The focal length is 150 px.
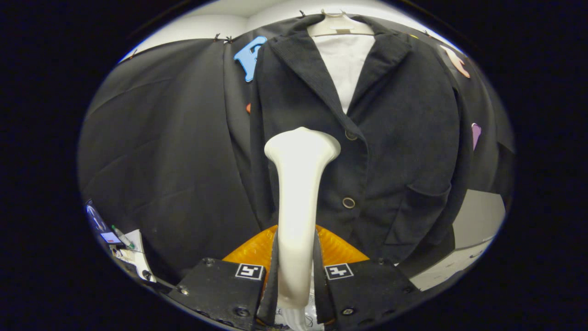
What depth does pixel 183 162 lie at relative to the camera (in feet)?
1.794

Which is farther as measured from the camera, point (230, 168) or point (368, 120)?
point (230, 168)

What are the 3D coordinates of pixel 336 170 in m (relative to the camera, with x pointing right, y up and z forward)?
(0.059, -0.006, 0.225)

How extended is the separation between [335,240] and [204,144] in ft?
2.523

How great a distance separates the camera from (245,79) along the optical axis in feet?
2.177

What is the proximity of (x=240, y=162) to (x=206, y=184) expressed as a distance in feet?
0.856

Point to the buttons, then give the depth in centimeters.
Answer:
(348, 203), 23.0 centimeters

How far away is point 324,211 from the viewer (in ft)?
0.847

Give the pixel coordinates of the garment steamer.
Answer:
(298, 193)

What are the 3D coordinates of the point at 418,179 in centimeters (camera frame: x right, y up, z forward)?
(18.5, -2.2, 17.0)

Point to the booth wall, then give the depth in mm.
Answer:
[178,147], 510 mm

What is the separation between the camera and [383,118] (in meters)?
0.175

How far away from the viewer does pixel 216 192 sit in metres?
0.730

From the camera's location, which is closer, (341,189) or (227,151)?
(341,189)

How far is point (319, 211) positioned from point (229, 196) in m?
0.721

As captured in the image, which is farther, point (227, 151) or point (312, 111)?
point (227, 151)

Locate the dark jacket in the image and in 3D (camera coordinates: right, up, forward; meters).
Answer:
[404, 138], at (0.154, 0.048, 0.168)

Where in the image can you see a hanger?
(339, 26)

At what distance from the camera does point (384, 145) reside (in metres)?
0.186

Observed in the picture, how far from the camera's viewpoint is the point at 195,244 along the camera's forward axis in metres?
0.536

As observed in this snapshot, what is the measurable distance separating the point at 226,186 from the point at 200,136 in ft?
1.198

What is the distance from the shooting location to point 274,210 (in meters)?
0.374
